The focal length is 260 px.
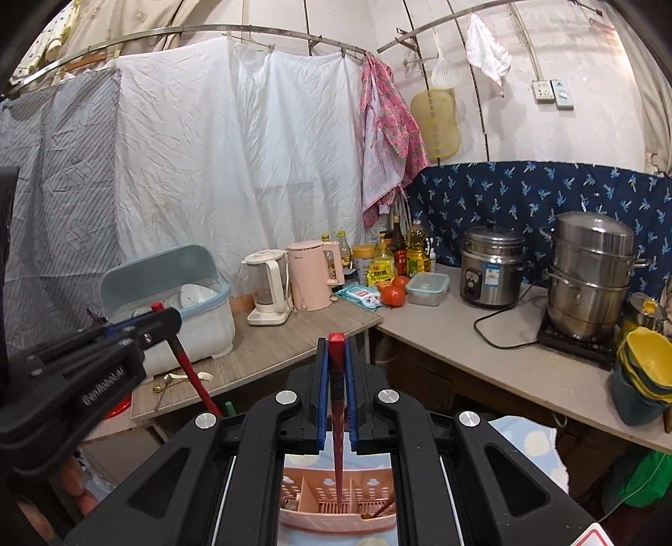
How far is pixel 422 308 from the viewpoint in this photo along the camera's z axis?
0.909 metres

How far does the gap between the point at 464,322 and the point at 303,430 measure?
32.84 inches

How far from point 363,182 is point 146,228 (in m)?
0.954

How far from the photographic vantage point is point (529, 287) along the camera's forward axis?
3.030ft

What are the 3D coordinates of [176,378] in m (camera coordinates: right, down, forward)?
(-0.451, 0.268, 0.590)

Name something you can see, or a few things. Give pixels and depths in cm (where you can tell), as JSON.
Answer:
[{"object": "dark chopstick", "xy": [384, 506]}, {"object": "blue spotted cloth", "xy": [525, 445], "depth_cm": 31.9}]

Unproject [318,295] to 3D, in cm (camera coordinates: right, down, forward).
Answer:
(-6.8, 4.6, 93.4)

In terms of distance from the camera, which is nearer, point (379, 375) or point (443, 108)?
point (379, 375)

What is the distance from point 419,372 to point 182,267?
35.80 inches

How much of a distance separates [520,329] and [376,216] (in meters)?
0.869

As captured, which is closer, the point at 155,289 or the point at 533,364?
the point at 533,364

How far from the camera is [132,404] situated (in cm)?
47.2

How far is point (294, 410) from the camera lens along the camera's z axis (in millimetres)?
72

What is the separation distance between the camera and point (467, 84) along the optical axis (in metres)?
0.870

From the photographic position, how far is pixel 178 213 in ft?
2.431

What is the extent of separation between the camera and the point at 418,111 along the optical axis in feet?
3.770

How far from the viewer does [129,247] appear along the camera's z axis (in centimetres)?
67.0

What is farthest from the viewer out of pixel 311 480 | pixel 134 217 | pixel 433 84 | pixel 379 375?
pixel 433 84
